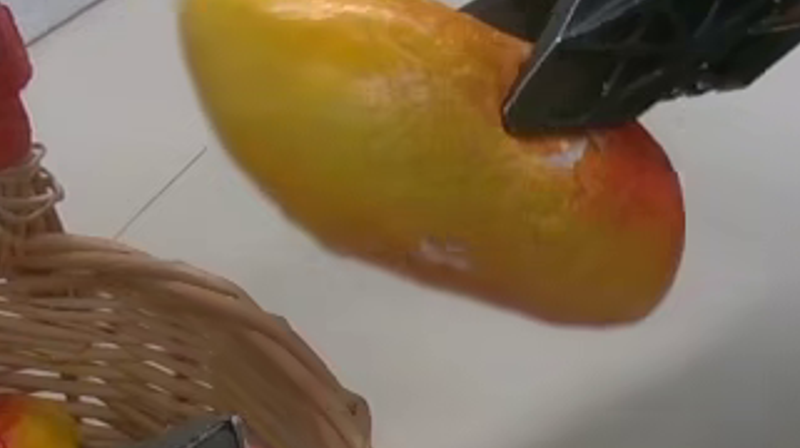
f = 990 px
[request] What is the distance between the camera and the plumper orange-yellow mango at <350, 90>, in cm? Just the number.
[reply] 16.6
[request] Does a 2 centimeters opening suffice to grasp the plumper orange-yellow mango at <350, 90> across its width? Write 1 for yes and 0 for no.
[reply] 0
